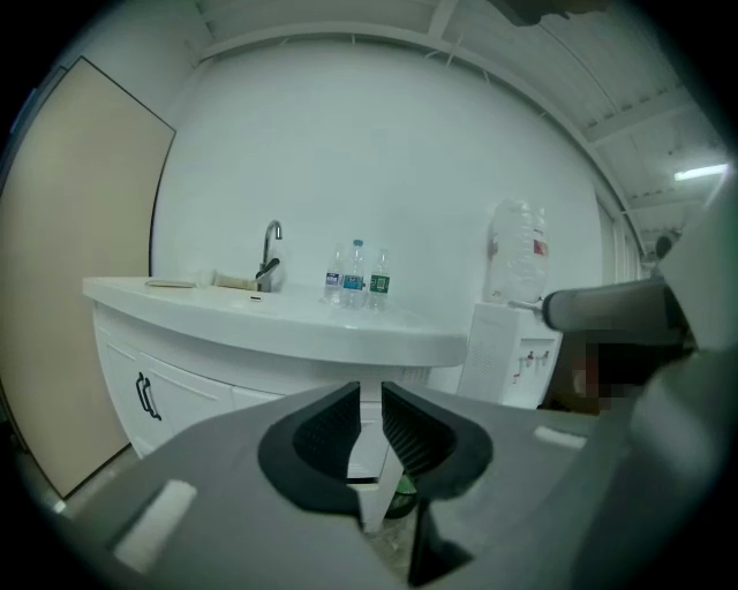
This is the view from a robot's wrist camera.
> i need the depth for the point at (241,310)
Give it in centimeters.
20.3 centimeters
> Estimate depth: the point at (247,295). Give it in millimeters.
529 millimeters
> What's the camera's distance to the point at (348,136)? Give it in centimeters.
62.7 centimeters
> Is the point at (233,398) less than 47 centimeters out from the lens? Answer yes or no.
yes
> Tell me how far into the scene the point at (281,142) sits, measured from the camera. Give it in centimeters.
59.9 centimeters
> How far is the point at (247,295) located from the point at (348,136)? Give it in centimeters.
80.2 centimeters
